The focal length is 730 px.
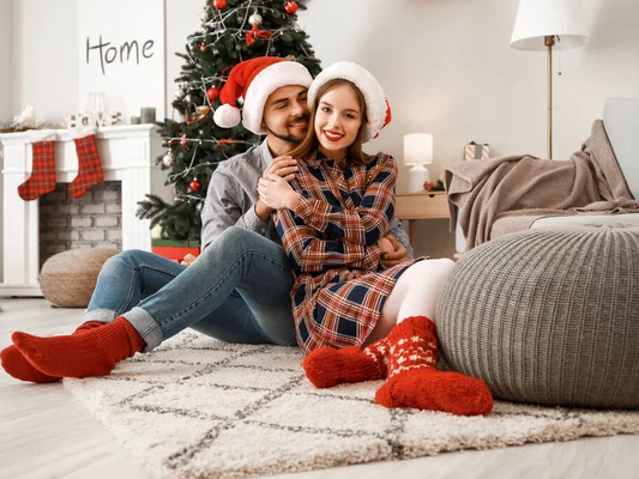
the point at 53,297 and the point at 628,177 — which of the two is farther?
the point at 53,297

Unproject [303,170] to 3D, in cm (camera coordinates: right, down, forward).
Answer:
(-4, -18, 195)

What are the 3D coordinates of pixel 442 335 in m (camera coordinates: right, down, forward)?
(0.25, 0.20, 1.50)

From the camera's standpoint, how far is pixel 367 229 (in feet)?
6.16

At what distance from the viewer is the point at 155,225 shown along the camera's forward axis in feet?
14.7

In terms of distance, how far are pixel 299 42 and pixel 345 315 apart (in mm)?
2707

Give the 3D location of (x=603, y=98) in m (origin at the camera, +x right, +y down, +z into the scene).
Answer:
(1.60, -0.80, 4.11)

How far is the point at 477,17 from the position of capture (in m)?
4.45

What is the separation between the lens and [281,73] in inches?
89.0

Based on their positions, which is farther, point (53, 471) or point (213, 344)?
point (213, 344)

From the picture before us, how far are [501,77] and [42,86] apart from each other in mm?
3515

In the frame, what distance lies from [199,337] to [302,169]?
2.93 feet

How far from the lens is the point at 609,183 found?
10.3 ft

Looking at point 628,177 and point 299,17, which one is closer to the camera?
point 628,177

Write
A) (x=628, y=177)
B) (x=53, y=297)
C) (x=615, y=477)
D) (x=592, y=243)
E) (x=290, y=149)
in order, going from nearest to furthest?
(x=615, y=477) < (x=592, y=243) < (x=290, y=149) < (x=628, y=177) < (x=53, y=297)

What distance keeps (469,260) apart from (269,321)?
2.29 ft

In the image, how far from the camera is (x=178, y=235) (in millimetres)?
4291

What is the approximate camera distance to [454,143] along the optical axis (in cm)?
455

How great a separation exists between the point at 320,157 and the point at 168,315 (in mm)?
633

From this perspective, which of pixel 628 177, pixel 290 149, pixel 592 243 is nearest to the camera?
pixel 592 243

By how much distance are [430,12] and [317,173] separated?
2993 millimetres

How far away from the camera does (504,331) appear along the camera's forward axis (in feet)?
4.41

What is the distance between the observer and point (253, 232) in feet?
5.97
